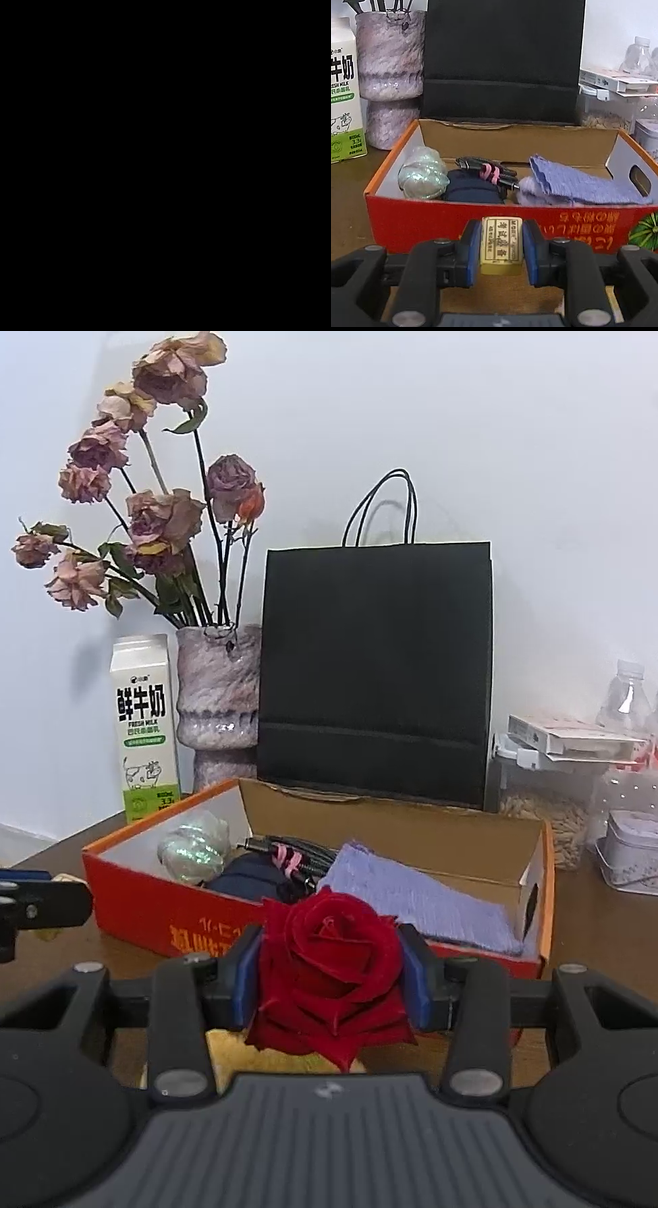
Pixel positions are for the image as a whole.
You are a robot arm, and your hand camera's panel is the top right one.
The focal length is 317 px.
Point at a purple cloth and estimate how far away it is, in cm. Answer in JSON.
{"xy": [583, 187], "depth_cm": 35.8}
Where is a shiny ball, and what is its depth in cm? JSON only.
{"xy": [423, 178], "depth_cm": 35.4}
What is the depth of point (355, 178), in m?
0.44
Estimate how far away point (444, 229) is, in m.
0.28
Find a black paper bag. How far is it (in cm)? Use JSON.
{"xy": [504, 49], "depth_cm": 48.8}
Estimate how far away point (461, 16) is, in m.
0.47
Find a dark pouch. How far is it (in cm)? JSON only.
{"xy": [473, 191], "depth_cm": 36.9}
